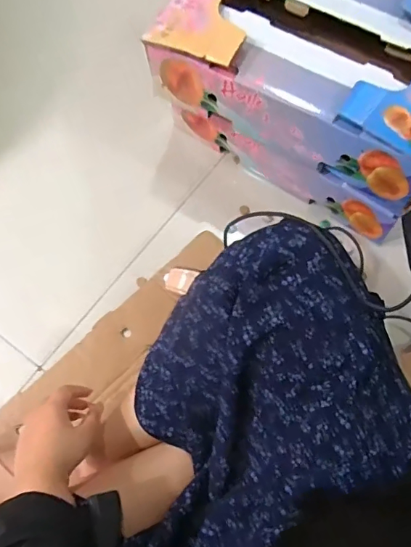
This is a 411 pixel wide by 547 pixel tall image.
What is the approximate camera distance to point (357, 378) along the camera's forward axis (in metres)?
0.44

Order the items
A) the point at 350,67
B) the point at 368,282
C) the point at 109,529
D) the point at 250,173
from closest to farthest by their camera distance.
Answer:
the point at 109,529
the point at 350,67
the point at 368,282
the point at 250,173

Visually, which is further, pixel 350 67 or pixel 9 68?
pixel 9 68

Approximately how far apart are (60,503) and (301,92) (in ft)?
1.77

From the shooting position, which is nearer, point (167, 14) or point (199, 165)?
point (167, 14)

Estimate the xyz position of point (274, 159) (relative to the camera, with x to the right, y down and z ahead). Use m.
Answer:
(0.108, -0.170, 0.723)

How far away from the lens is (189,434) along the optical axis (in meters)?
0.52

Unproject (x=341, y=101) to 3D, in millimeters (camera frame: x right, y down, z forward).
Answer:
(167, -206, 578)

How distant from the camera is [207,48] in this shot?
2.011 feet

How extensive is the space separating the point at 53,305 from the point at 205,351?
356 millimetres

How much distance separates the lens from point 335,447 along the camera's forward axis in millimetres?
433

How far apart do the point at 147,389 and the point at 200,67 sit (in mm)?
414

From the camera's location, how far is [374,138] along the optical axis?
56.2 cm

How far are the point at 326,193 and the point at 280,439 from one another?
1.304ft

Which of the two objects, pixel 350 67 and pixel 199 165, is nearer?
pixel 350 67

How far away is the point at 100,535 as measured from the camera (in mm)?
416

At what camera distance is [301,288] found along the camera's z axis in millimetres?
468

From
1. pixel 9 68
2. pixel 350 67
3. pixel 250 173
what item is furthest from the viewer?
pixel 9 68

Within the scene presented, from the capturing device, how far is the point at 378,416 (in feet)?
1.44

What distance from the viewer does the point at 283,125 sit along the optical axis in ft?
2.06

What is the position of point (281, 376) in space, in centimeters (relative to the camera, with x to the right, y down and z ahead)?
(7.9, 10.7, 46.1)

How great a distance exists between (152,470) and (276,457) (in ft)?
0.50

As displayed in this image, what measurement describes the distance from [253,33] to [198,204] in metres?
0.27
